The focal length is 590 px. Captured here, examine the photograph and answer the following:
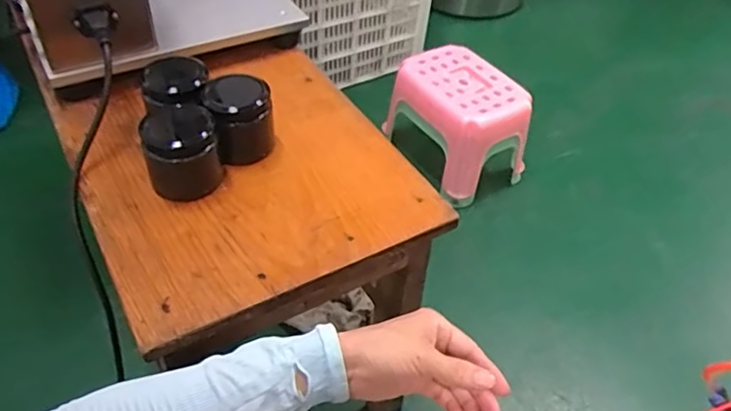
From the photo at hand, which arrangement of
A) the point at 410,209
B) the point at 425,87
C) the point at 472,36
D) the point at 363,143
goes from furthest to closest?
the point at 472,36 > the point at 425,87 > the point at 363,143 > the point at 410,209

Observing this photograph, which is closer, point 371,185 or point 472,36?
point 371,185

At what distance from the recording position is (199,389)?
393 mm

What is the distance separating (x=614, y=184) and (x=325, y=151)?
91.5 centimetres

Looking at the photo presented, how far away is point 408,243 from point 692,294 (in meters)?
0.81

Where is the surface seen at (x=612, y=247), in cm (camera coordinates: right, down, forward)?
(48.6, 8.2, 115.8)

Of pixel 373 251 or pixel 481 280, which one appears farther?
pixel 481 280

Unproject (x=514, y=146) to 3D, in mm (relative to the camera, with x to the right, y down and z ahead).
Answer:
(303, -121, 1192)

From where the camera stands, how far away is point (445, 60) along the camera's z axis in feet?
4.05

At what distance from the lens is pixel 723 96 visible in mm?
1589

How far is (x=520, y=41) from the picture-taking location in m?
1.68

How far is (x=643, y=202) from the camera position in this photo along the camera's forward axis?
4.142 ft

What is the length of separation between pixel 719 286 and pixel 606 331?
0.877 ft

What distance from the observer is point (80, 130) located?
597mm

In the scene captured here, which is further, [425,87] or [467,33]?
[467,33]

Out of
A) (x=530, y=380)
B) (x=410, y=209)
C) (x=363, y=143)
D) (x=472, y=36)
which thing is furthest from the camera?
(x=472, y=36)

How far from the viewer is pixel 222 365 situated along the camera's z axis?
0.41m

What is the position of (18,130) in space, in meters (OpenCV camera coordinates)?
(-0.773, -0.167, 1.309)

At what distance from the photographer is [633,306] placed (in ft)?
3.49

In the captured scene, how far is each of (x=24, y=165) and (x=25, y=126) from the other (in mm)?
98

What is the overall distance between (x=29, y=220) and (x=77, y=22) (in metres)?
0.98

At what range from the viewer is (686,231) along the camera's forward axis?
1.21 metres

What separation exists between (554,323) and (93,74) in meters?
0.81
